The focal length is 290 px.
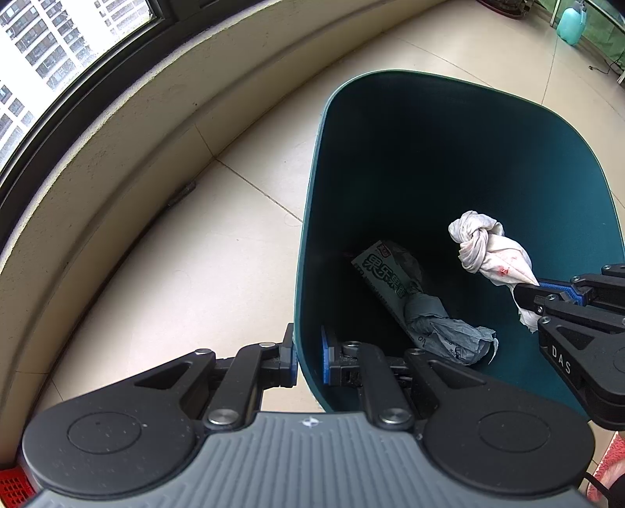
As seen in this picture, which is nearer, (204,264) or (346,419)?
(346,419)

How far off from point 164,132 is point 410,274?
45.8 centimetres

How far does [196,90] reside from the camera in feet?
1.388

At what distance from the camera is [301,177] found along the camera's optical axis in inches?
19.92

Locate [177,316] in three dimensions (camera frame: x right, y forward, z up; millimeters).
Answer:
(-221, 446, -91)

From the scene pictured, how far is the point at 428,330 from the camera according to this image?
34.2 cm

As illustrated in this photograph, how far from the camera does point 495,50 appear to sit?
0.614 metres

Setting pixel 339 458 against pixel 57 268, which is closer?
pixel 339 458

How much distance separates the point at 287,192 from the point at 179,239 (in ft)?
0.691

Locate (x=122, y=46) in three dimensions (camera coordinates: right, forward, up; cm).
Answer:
(-30.2, 30.0, 34.4)

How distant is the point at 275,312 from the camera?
0.435 meters

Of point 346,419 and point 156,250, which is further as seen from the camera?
point 156,250

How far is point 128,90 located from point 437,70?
0.678 meters

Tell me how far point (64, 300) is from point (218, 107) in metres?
0.475

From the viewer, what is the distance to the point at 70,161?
0.315 metres

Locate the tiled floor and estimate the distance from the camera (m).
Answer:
(234, 219), 0.493 m

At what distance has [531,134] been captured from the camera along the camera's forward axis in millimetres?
183

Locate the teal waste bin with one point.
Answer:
(313,219)

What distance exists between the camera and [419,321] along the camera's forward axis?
34.8cm

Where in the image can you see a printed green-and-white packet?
(385, 274)
